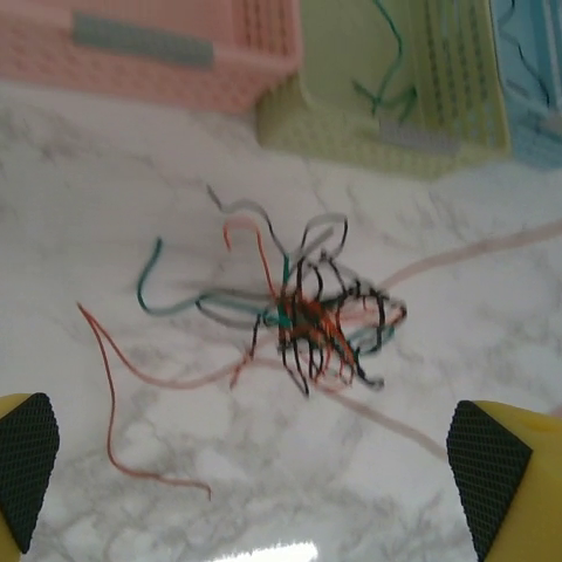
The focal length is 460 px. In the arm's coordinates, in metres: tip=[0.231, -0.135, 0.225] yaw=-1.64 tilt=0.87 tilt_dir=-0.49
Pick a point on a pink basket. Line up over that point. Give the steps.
Pink basket: at (212, 55)
Spot straight below the gripper: (102, 407)
Offset right in the picture ≈ 0.031 m
Offset up in the picture ≈ 0.204 m
Picture right, in the arm's axes = (cos(yaw), sin(yaw)) = (cos(-1.64), sin(-1.64)) = (-0.069, -0.998)
Picture up, in the arm's axes = (-sin(yaw), cos(yaw)) = (0.998, -0.069)
Move = offset right × picture right + offset up × picture up = 0.031 × (-0.069, -0.998) + 0.204 × (0.998, -0.069) = (0.201, -0.045) m
Target = tip + move = (0.231, -0.135) + (0.201, -0.045) = (0.432, -0.180) m
Distance to move = √(0.201² + (-0.045)²) = 0.206 m
Lined up before the move (within 0.02 m)? 0.206 ≥ 0.02, so no
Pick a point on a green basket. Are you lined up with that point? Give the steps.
Green basket: at (314, 116)
Spot straight below the gripper: (102, 407)
Offset right in the picture ≈ 0.112 m
Offset up in the picture ≈ 0.195 m
Picture right, in the arm's axes = (cos(yaw), sin(yaw)) = (cos(-1.64), sin(-1.64)) = (-0.069, -0.998)
Picture up, in the arm's axes = (-sin(yaw), cos(yaw)) = (0.998, -0.069)
Move = offset right × picture right + offset up × picture up = 0.112 × (-0.069, -0.998) + 0.195 × (0.998, -0.069) = (0.187, -0.125) m
Target = tip + move = (0.231, -0.135) + (0.187, -0.125) = (0.418, -0.260) m
Distance to move = √(0.187² + (-0.125)²) = 0.225 m
Lined up (within 0.02 m)? 0.225 ≥ 0.02, so no
